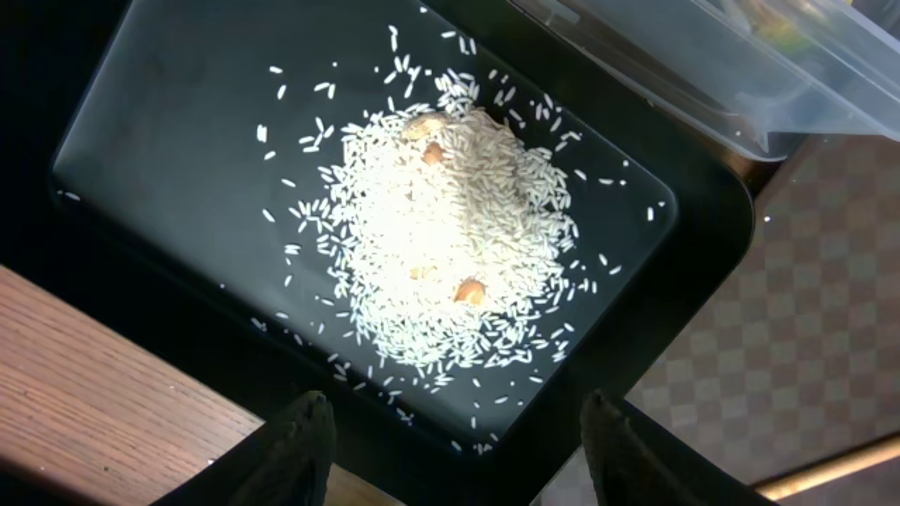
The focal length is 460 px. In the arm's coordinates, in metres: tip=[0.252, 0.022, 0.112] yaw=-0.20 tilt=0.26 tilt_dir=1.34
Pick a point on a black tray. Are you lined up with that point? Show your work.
Black tray: at (401, 457)
Spot straight below the gripper: (449, 278)
Gap right in the image ≈ -0.021 m
Gap up in the image ≈ -0.087 m
Image right, in the arm's axes = (cos(yaw), sin(yaw)) = (cos(-0.20), sin(-0.20)) = (0.980, -0.199)
Image up, in the arm's axes = (-sin(yaw), cos(yaw)) = (0.199, 0.980)
Move = gap right * image right + gap up * image up = -0.021 * (0.980, -0.199) + (-0.087) * (0.199, 0.980) = (-0.038, -0.081) m
Target = tip + move = (0.252, 0.022) + (-0.038, -0.081) = (0.214, -0.059) m
Length of the move = sqrt((-0.038)^2 + (-0.081)^2) = 0.089 m
Lined up (within 0.02 m)? 0.089 >= 0.02, so no
